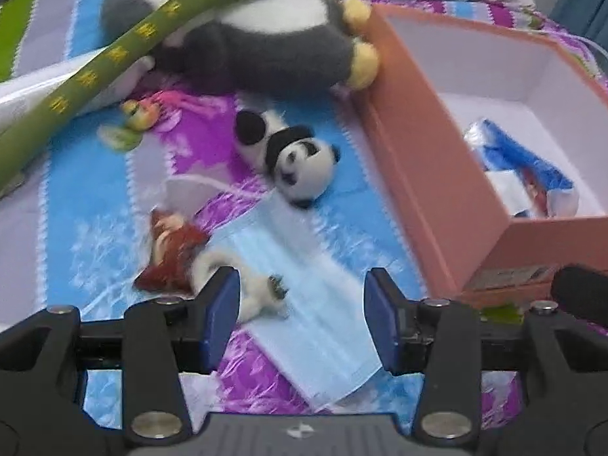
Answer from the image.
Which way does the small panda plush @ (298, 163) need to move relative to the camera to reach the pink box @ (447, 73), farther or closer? farther
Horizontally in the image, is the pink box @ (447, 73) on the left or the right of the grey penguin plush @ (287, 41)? right
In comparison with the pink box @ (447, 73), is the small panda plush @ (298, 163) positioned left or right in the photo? left
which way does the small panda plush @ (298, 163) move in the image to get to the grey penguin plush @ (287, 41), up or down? up
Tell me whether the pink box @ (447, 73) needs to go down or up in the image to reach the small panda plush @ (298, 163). down
